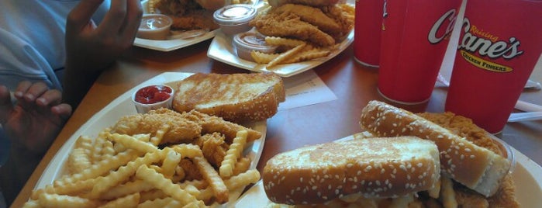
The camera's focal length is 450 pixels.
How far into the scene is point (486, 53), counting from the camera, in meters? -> 0.374 m
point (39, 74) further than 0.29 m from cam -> yes
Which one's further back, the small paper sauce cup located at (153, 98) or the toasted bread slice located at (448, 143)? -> the small paper sauce cup
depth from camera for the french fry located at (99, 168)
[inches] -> 14.3 in
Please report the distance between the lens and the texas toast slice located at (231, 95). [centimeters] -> 46.9 cm
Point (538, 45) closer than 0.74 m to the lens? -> yes
